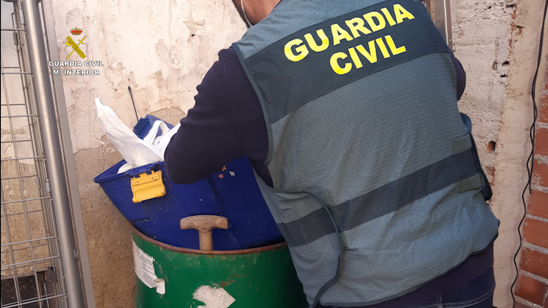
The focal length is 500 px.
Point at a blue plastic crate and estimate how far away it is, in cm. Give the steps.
Pixel: (197, 201)
Opposite edges: (94, 180), (273, 219)
Size in pixels = √((273 − 94)² + (219 − 180)²) = 183 px
Actual size ≈ 57.6 cm
Distance = focal length × actual size ÷ size in pixels = 500 × 57.6 ÷ 183 = 157.4 cm
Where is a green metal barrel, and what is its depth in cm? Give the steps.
Pixel: (215, 277)
Opposite edges: (136, 271), (300, 284)
Size in pixels = √((300 − 136)² + (284 − 271)²) = 165 px
Actual size ≈ 51.5 cm
Distance = focal length × actual size ÷ size in pixels = 500 × 51.5 ÷ 165 = 156.1 cm
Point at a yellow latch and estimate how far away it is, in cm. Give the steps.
Pixel: (147, 186)
Opposite edges: (133, 193), (161, 180)
Size in pixels = √((161 − 133)² + (193 − 180)²) = 31 px
Actual size ≈ 9.6 cm
Distance = focal length × actual size ÷ size in pixels = 500 × 9.6 ÷ 31 = 154.8 cm
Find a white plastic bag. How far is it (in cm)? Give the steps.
Pixel: (127, 139)
Opposite edges: (95, 108), (151, 162)
Size in pixels = √((151 − 95)² + (162 − 108)²) = 78 px
Actual size ≈ 24.8 cm
Distance = focal length × actual size ÷ size in pixels = 500 × 24.8 ÷ 78 = 159.0 cm
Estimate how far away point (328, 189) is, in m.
1.176
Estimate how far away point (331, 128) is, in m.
1.151
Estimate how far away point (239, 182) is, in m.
1.515
